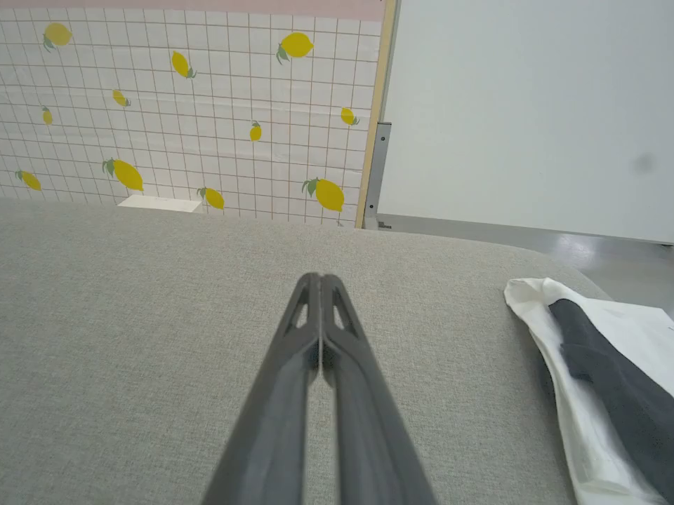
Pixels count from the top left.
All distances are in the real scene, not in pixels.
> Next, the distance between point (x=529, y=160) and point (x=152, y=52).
107.0 cm.
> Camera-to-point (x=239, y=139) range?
89.7 cm.
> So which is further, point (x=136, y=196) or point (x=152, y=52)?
Point (x=136, y=196).
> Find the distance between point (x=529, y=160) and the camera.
106.0 cm.
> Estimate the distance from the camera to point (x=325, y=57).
78.8 cm.
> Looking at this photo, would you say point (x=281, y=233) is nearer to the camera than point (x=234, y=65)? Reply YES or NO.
YES.
